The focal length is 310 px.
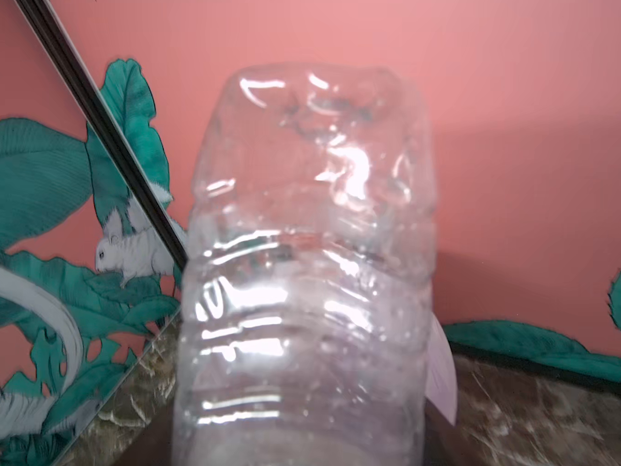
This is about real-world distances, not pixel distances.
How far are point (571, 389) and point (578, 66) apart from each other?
45.6 centimetres

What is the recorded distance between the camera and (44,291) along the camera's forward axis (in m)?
0.584

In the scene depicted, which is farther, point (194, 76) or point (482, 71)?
point (194, 76)

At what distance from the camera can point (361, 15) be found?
37.2cm

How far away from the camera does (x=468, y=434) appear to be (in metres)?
0.073

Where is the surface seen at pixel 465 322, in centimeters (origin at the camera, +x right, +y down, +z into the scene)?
(28.7, 15.7, 59.7)

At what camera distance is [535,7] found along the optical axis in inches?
12.21

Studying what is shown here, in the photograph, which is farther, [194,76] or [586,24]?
[194,76]

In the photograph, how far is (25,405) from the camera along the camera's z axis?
575mm

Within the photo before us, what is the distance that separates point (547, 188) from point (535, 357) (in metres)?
0.322

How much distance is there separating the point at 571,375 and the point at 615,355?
0.066 meters

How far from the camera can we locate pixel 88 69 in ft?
1.997

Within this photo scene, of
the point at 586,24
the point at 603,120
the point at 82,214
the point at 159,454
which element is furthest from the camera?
the point at 82,214

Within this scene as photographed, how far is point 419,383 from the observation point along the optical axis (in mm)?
88

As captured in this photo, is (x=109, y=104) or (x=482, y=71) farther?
(x=109, y=104)

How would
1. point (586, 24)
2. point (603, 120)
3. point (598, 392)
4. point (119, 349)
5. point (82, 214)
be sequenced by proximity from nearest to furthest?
point (586, 24) < point (603, 120) < point (598, 392) < point (82, 214) < point (119, 349)

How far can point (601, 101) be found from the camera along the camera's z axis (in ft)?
1.093

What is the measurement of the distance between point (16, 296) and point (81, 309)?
0.123 m

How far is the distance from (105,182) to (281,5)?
532mm

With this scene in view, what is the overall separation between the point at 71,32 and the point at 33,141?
21.1 cm

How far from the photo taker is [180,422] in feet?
0.264

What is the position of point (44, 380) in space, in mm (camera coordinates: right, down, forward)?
(-539, 278, 600)

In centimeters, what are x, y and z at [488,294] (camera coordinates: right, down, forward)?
(29.8, 9.7, 54.0)
